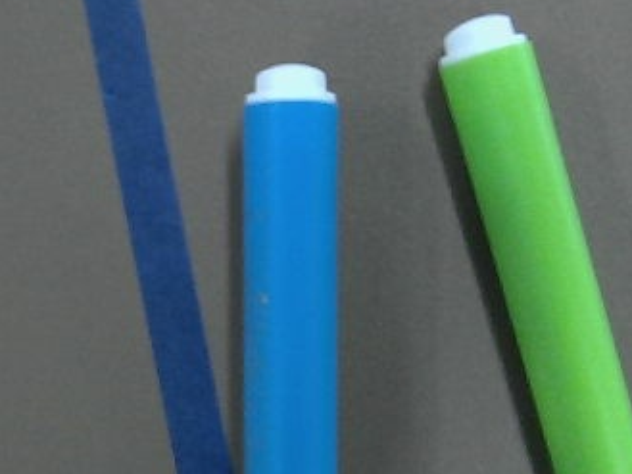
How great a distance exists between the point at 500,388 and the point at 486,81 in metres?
0.056

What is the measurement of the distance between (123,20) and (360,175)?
5.2cm

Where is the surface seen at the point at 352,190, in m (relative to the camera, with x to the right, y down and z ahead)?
(0.007, -0.008, 0.163)

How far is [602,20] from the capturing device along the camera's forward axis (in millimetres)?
165

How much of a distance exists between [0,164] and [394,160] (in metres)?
0.073

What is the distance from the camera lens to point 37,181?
6.30 inches

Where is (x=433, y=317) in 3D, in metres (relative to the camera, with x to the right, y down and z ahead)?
(0.021, 0.014, 0.166)

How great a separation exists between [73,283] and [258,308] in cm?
4.0

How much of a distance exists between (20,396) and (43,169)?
0.139 ft

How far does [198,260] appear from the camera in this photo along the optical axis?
0.533 ft

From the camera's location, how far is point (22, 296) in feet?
0.528

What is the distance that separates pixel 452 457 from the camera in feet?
0.550

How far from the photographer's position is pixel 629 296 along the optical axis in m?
0.168

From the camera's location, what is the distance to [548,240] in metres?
0.153

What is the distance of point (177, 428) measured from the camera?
16.4cm

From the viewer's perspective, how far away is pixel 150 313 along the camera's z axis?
163 mm

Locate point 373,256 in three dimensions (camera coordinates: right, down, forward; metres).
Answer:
(0.010, 0.003, 0.164)
